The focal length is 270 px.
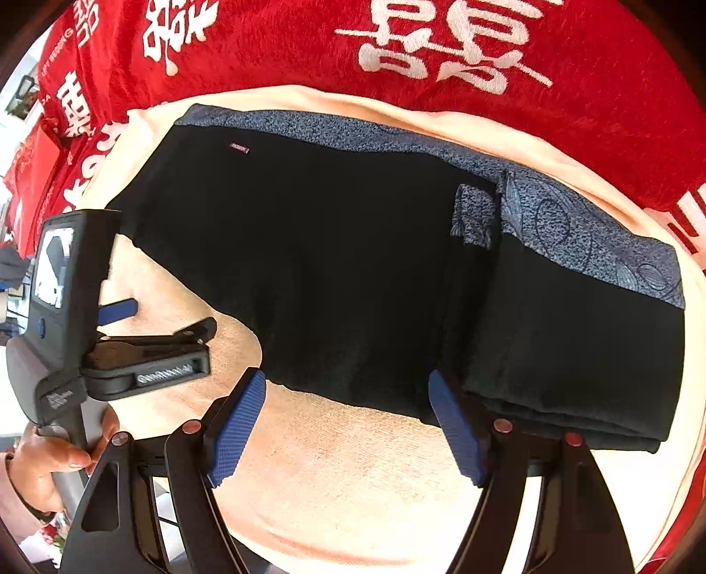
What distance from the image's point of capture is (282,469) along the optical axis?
0.18m

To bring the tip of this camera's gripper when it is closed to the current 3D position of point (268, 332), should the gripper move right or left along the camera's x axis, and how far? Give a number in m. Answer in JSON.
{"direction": "left", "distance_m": 0.052}

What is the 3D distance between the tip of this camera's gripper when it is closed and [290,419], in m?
0.09

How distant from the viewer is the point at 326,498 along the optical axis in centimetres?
16.5

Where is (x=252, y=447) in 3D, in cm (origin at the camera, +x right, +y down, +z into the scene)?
(-7.7, 11.8, 18.6)

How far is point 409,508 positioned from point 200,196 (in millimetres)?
295

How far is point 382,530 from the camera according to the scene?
0.15 m

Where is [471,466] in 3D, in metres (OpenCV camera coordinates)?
(0.037, 0.050, 0.065)

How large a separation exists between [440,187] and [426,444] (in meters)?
0.17

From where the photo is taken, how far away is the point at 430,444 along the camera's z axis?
0.16 metres

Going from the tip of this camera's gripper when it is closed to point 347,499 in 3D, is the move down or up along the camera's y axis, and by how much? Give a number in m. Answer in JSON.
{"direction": "down", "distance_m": 0.110}

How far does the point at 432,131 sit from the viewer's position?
0.20m

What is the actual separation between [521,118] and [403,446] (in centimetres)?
27.9

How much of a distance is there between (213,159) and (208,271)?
0.11 meters

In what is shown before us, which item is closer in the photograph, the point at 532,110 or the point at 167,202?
the point at 532,110

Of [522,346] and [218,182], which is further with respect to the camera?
[218,182]

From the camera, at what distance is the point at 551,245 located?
0.13m

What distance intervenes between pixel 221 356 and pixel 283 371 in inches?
3.10

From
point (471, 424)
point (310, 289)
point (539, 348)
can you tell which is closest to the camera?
point (471, 424)

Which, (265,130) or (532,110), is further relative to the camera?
(265,130)

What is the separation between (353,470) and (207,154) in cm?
29.8

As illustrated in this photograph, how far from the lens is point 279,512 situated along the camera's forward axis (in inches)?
6.72

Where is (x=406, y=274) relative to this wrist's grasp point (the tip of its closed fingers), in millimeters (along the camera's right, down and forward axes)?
(32, -52, 23)

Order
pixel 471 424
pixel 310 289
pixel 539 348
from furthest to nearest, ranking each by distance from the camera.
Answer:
pixel 310 289
pixel 539 348
pixel 471 424

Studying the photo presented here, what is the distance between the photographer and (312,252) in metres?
0.17

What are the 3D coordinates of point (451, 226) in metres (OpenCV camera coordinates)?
(0.062, -0.045, 0.150)

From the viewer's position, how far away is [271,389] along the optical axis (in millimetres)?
190
